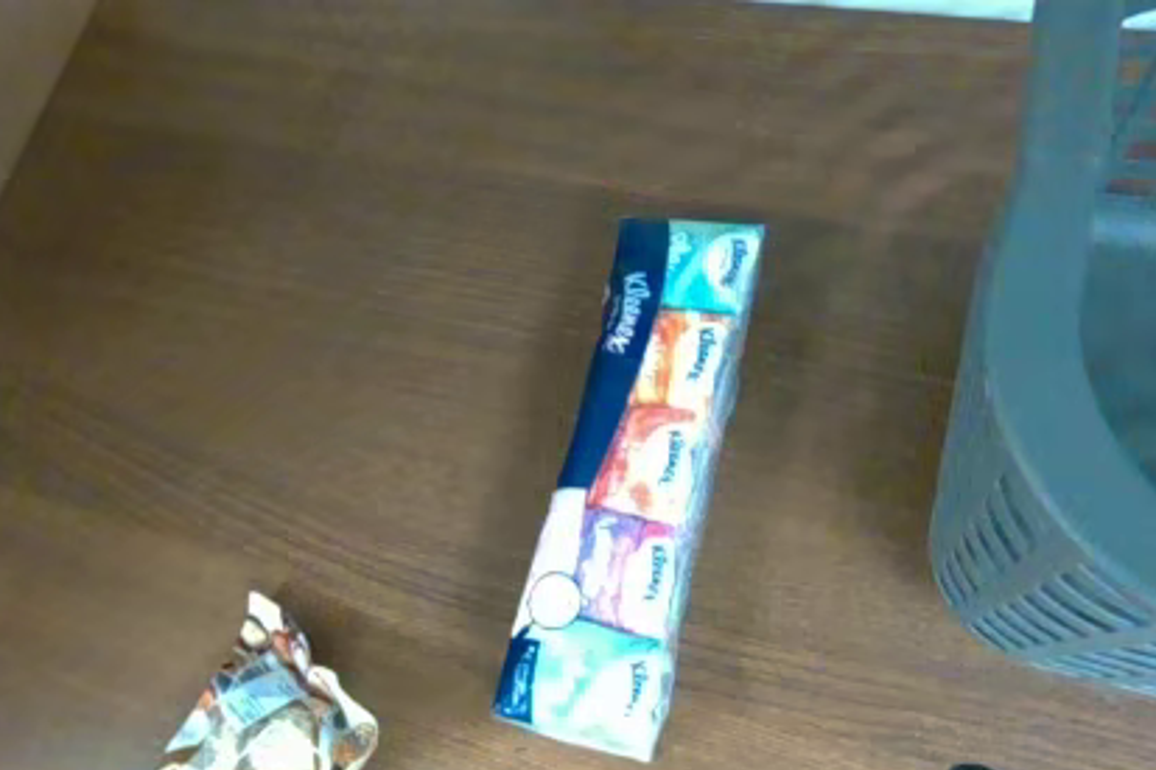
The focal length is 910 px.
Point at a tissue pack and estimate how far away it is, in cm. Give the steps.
Position in the image: (633, 505)
Endpoints: (572, 742), (695, 221)
Size in pixels = sqrt((695 - 572)^2 + (742 - 221)^2) = 535 px
True size: about 26.6 cm
Distance from the camera = focal length * true size / size in pixels = 910 * 26.6 / 535 = 45.2 cm
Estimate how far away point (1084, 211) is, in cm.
19.5
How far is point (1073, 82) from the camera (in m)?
0.20
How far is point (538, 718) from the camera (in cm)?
41.2
